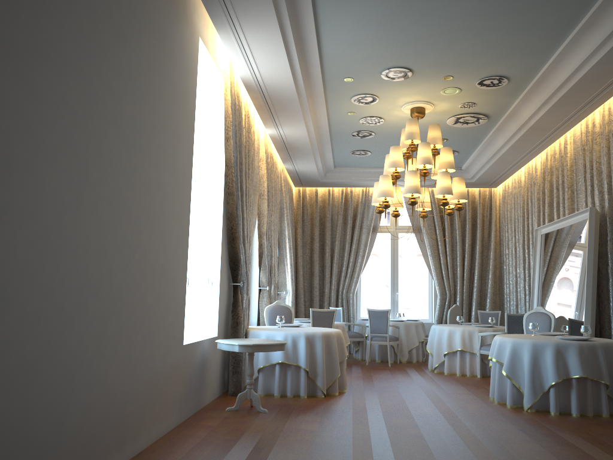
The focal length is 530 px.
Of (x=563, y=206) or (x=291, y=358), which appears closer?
(x=291, y=358)

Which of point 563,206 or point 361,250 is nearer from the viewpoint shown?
point 563,206

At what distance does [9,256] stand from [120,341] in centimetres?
144

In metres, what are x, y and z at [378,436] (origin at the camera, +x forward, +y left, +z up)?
(4.92, -0.67, -1.92)

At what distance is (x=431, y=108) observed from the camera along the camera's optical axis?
8.35 metres

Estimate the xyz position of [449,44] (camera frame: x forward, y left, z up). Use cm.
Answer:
(637, -171, 222)

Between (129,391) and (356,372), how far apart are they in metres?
5.94

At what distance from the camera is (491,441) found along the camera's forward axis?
4.86 meters

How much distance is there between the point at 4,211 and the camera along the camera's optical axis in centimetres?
257

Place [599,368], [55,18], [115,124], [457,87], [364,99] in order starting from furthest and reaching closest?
[364,99] > [457,87] > [599,368] > [115,124] > [55,18]

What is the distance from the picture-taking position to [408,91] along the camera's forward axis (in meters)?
7.83

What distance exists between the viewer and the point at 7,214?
260 cm

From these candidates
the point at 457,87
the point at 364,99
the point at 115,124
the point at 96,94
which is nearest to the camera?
the point at 96,94

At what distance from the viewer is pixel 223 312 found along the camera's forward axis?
7.00 metres

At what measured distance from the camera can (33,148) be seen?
2.80 m

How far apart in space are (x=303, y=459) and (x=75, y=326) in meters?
2.06

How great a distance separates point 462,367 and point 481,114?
14.2 feet

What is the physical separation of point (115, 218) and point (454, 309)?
873 centimetres

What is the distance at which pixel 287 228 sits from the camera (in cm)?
1163

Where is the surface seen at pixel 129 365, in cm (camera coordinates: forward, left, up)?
(404, 135, -103)

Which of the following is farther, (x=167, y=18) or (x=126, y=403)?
(x=167, y=18)

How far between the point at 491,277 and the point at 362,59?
7626 millimetres

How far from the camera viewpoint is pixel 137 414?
420 cm
